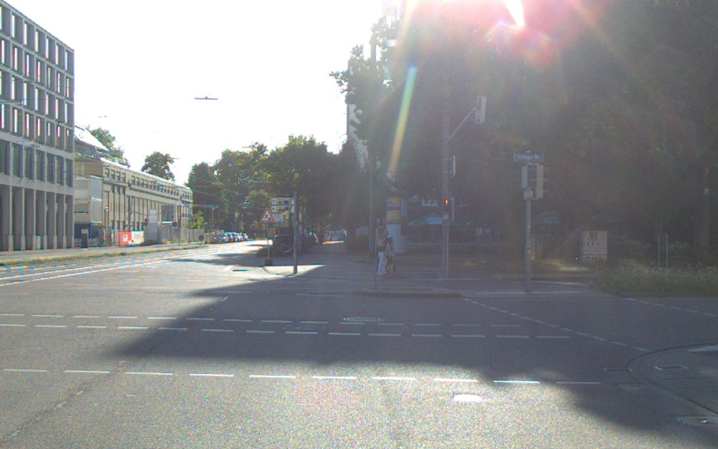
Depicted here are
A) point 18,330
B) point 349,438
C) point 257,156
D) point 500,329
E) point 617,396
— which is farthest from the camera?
point 257,156

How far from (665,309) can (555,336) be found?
18.1 ft

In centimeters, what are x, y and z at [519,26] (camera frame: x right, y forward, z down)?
(737, 4577, -869)

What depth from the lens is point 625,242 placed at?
238 feet

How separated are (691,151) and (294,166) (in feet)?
124

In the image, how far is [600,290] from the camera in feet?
83.9

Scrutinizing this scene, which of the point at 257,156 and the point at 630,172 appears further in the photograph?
the point at 257,156

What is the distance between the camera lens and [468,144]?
147 ft

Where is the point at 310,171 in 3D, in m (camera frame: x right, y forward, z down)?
(-3.77, 77.86, -3.96)

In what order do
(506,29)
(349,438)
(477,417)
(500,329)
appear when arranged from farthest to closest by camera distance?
(506,29) → (500,329) → (477,417) → (349,438)

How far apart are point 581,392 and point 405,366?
2602 millimetres

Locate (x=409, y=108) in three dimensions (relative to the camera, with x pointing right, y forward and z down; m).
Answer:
(2.57, 50.48, -5.58)

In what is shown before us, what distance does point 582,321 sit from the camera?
18675 mm

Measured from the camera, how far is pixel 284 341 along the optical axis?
14944 millimetres

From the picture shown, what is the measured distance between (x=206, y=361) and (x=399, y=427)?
462 centimetres

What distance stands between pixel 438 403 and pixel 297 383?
1.72 meters

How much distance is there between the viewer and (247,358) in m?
12.9

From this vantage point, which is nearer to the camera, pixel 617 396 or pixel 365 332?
pixel 617 396

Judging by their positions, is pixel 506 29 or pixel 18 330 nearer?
pixel 18 330

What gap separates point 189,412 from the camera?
9001 millimetres

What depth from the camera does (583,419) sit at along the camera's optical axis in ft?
29.5

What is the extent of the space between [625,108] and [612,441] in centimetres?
3600

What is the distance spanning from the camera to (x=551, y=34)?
44.5m
